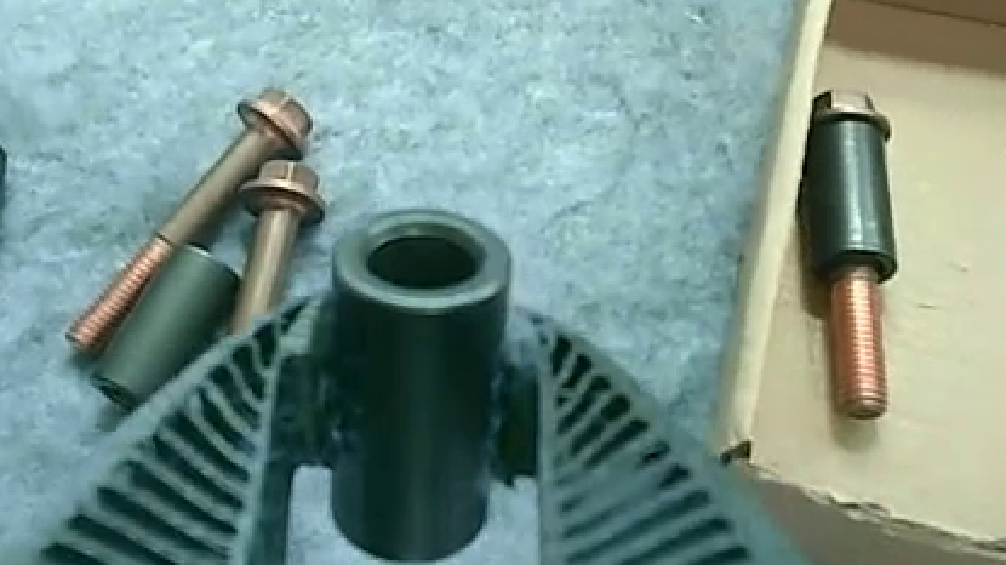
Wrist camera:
the dark sleeve - width = 1.7 cm
the dark sleeve longest visible dimension = 3.9 cm
